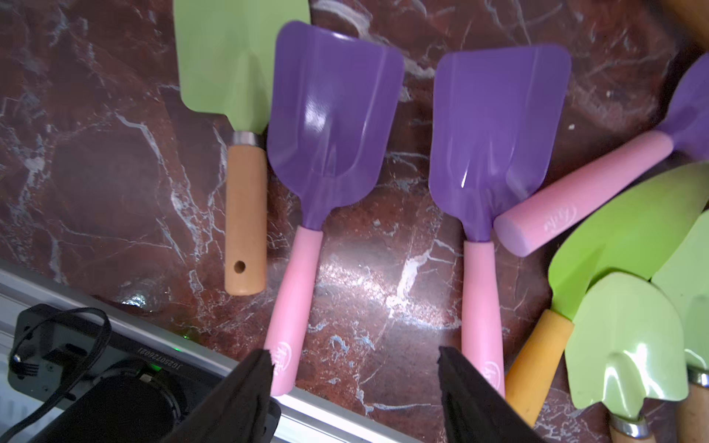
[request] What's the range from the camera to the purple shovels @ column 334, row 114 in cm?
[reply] 14.3 cm
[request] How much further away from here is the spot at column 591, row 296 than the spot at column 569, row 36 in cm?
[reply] 2.5 cm
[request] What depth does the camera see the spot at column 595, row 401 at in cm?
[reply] 18.4 cm
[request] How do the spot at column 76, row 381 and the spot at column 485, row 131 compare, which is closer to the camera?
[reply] the spot at column 485, row 131
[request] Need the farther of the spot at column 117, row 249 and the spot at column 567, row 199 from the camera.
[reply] the spot at column 117, row 249
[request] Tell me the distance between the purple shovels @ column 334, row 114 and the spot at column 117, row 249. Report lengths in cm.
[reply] 17.7 cm
